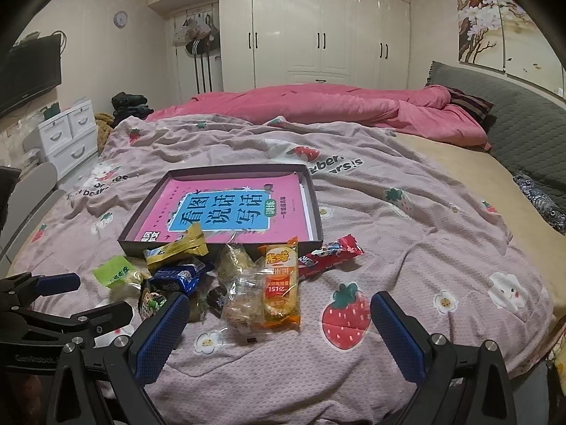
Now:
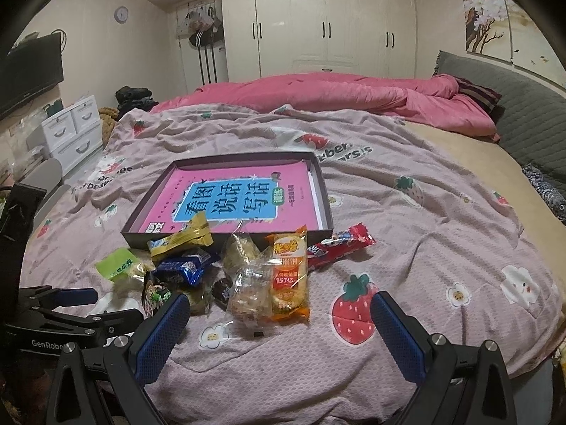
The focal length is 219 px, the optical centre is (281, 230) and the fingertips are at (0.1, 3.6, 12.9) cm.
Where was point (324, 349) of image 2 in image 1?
[314, 354]
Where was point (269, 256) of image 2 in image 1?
[262, 266]
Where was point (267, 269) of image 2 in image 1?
[260, 278]
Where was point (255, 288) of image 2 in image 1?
[248, 296]
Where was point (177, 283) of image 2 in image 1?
[173, 291]
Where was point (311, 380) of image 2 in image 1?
[302, 384]
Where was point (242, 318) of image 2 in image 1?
[236, 325]
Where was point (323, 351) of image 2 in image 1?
[314, 356]
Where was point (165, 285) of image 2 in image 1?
[161, 293]
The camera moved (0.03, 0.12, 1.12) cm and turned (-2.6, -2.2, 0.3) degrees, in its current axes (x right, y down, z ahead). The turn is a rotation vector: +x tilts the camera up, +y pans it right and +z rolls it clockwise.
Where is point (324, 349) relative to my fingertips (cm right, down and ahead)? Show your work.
In image 1: (314, 354)
Lens distortion: too large to triangulate
Estimated depth ≈ 17.3 cm
Right of the camera ≈ 3.9 cm
Down from the camera ≈ 10.7 cm
Offset = (right, down, depth) − fingertips = (3.9, 10.7, 17.3) − (0.1, 3.6, 12.9) = (3.8, 7.1, 4.4) cm
Between the fingers? no
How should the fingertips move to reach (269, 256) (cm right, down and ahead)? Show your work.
In image 1: (262, 266)
Lens distortion: small
Without the rotation = (262, 266) rotated by (2.6, 2.2, -0.3) degrees = (271, 256)
Parallax in x = 271 − 269 = 2 px, too small to triangulate
Estimated depth ≈ 22.6 cm
Right of the camera = (x − centre x) × depth ÷ focal length = (269 − 281) × 22.6 ÷ 219 = -1.2 cm
Down from the camera = (y − centre y) × depth ÷ focal length = (256 − 230) × 22.6 ÷ 219 = 2.7 cm
Offset = (right, down, depth) − fingertips = (-1.2, 2.7, 22.6) − (0.1, 3.6, 12.9) = (-1.3, -0.9, 9.7) cm
Between the fingers? no
